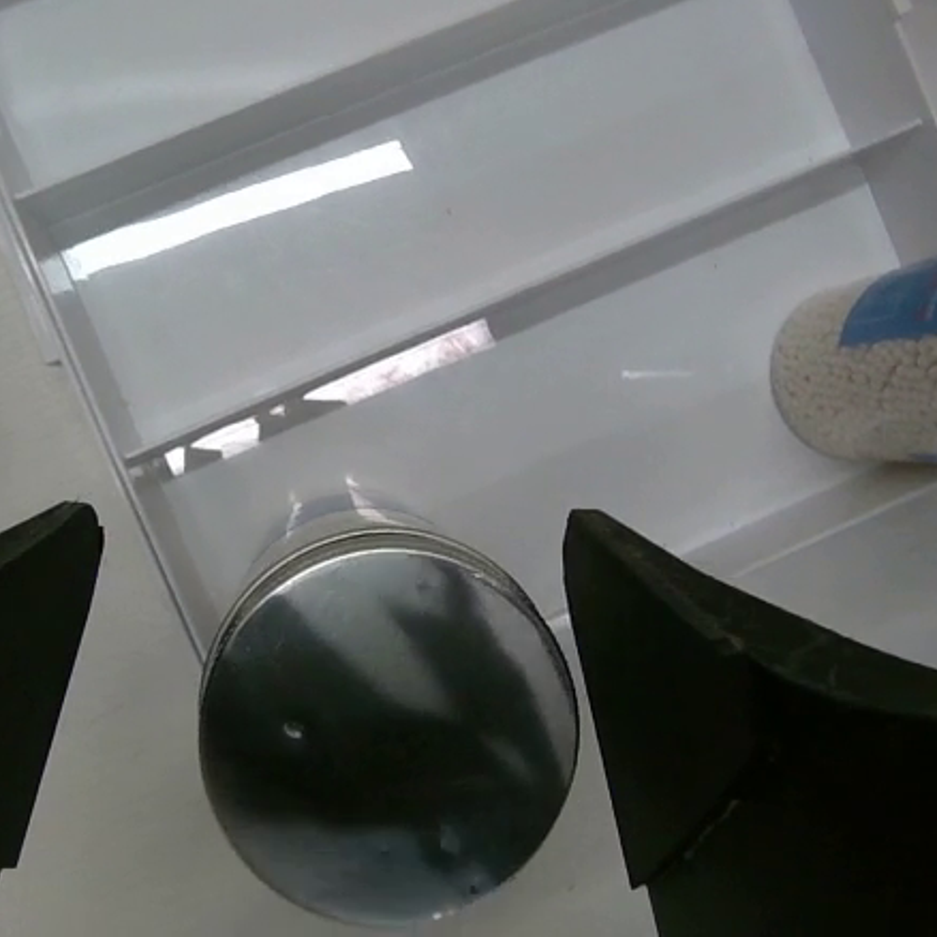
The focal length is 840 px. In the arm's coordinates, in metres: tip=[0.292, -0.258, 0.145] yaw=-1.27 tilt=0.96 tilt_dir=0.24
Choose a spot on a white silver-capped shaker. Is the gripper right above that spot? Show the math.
White silver-capped shaker: at (390, 713)
Where the gripper would land: (325, 526)
Gap right in the picture ~ 0.008 m
Gap up in the picture ~ -0.025 m
Picture right, in the arm's axes = (cos(yaw), sin(yaw)) = (cos(-1.27), sin(-1.27)) = (0.296, -0.955)
Picture up, in the arm's axes = (-sin(yaw), cos(yaw)) = (0.955, 0.296)
Move = gap right * picture right + gap up * picture up = 0.008 * (0.296, -0.955) + (-0.025) * (0.955, 0.296) = (-0.022, -0.015) m
New position = tip + move = (0.292, -0.258) + (-0.022, -0.015) = (0.270, -0.273) m
Distance to move = sqrt((-0.022)**2 + (-0.015)**2) = 0.027 m
Lined up (within 0.02 m)? 0.027 >= 0.02, so no
